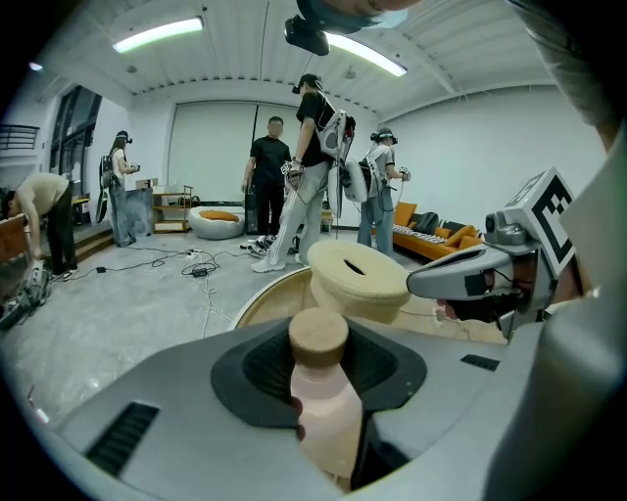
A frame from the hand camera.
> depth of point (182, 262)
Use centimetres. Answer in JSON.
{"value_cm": 120.1}
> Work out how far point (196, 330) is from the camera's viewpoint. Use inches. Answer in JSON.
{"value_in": 23.3}
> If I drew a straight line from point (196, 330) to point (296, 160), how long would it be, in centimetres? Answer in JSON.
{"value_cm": 123.6}
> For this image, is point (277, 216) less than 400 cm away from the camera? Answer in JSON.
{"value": true}
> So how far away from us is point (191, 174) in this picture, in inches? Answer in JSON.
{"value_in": 90.3}
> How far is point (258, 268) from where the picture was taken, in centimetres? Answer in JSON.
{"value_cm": 124.7}
